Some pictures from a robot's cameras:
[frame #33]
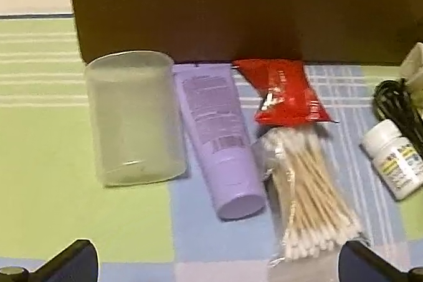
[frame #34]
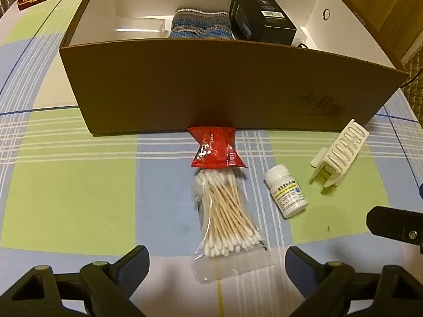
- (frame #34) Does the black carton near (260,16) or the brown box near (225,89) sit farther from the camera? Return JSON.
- {"result": "black carton"}
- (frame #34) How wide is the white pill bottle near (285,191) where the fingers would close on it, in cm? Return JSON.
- {"result_cm": 2.7}
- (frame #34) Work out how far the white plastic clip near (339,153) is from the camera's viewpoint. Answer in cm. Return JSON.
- {"result_cm": 25.0}
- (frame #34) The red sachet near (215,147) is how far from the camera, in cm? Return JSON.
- {"result_cm": 24.8}
